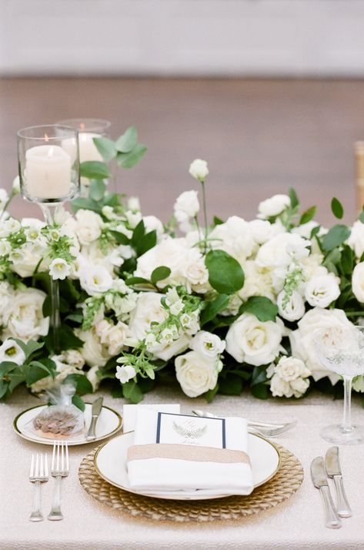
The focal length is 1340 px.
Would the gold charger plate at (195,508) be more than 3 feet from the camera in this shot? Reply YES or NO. YES
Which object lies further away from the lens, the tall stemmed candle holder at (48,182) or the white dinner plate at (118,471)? tall stemmed candle holder
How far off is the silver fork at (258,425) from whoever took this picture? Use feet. 7.1
